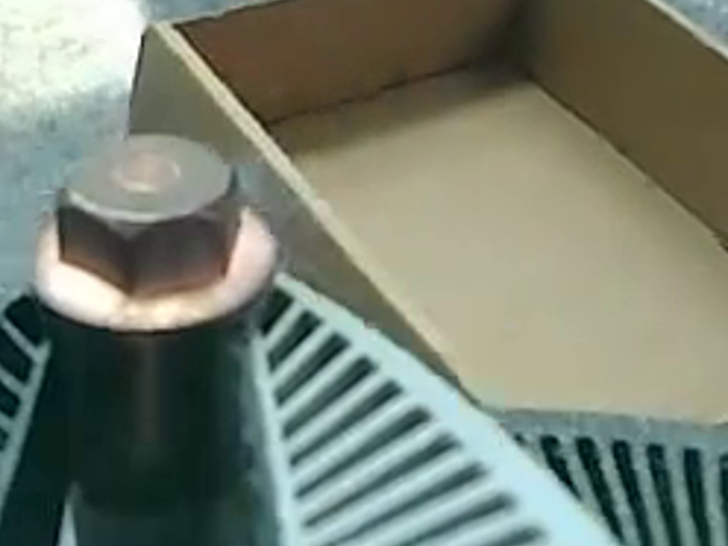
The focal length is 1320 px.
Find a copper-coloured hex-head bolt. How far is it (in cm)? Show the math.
Pixel: (154, 242)
Edge pixels: (45, 233), (268, 233)
Size in pixels = 268 - 45 = 223 px
True size: about 1.9 cm
Depth = focal length * true size / size in pixels = 1320 * 1.9 / 223 = 11.2 cm
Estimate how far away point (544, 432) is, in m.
0.14
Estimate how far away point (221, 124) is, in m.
0.31
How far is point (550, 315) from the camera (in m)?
0.34
